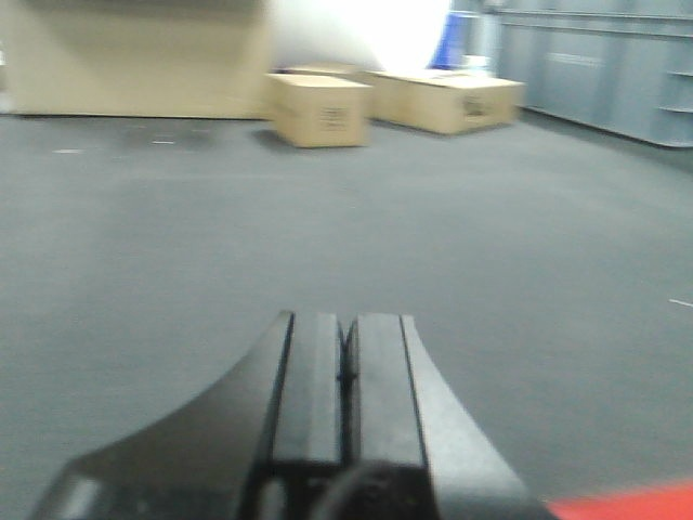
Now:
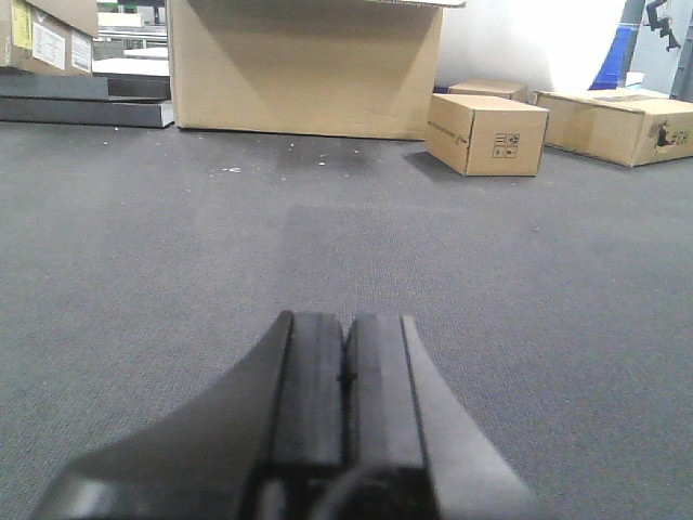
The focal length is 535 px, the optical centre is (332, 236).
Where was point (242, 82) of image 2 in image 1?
[79, 67]
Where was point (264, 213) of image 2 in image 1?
[99, 189]
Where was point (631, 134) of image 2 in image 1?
[445, 106]
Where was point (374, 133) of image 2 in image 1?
[221, 114]
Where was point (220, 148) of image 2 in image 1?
[59, 133]
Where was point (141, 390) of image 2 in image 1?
out of view
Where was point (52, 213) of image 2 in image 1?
out of view
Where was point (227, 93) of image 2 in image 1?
[65, 78]
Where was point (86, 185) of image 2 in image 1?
out of view
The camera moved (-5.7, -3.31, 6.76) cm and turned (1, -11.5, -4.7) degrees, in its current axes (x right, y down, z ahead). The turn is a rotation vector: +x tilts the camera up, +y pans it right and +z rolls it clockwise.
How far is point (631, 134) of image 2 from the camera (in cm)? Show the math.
Same point in image 1: (445, 106)
Lens distortion: small
Without the rotation = (445, 106) rotated by (-1, 11.5, 4.7) degrees = (574, 122)
Parallax in x = 574 - 631 = -57 px
Pixels from centre = 574 - 332 = 242 px
Depth = (focal length * move right - pixels from centre * move ahead) / parallax = (535 * (-5.7) - 242 * 6.76) / (-57) = (-3049.5 - 1635.92) / (-57) = -4685.42 / (-57) = 82.2 cm
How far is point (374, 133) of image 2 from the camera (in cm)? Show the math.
Same point in image 1: (221, 114)
Lens distortion: small
Without the rotation = (221, 114) rotated by (-1, 11.5, 4.7) degrees = (340, 122)
Parallax in x = 340 - 374 = -34 px
Pixels from centre = 340 - 332 = 8 px
Depth = (focal length * move right - pixels from centre * move ahead) / parallax = (535 * (-5.7) - 8 * 6.76) / (-34) = (-3049.5 - 54.08) / (-34) = -3103.58 / (-34) = 91.3 cm
